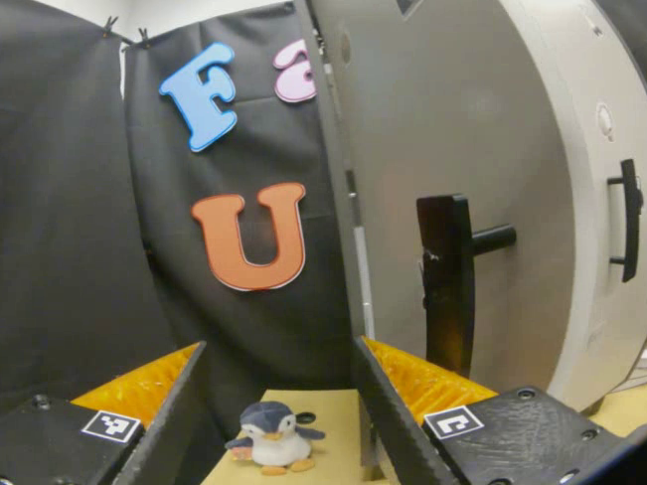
Query: Find the difference in distance from the camera, the point at (11, 183) versus the point at (130, 398). Use cm. Reply in plain English.
Result: The range offset of the point at (11, 183) beyond the point at (130, 398) is 33.0 centimetres.
Query: Find the difference in distance from the camera, the point at (245, 193) versus the point at (50, 298). Use cm. Reply in plain English.
Result: The range offset of the point at (245, 193) beyond the point at (50, 298) is 33.0 centimetres.
Query: Work out how far the point at (50, 298) is from the point at (11, 183). Use cm. Reply in plain English.
Result: Measured point to point, the point at (50, 298) and the point at (11, 183) are 30.7 centimetres apart.
Query: Find the distance between the point at (315, 220) and the camera. Use cm. Reply in plain English.
Result: Relative to the camera, the point at (315, 220) sits at a depth of 84.4 centimetres.
Query: distance camera the point at (105, 281)
Use cm. Reply in plain English.
Result: From the viewpoint of this photo, the point at (105, 281) is 66.8 centimetres away.
Query: Distance of the point at (305, 265) from the lens? Use cm. Reply in plain English.
Result: Relative to the camera, the point at (305, 265) sits at a depth of 86.4 centimetres.
Query: Find the distance between the point at (245, 193) and the point at (130, 398). Use cm. Reply in plain English.
Result: In the real scene, the point at (245, 193) and the point at (130, 398) are separated by 79.8 centimetres, point to point.
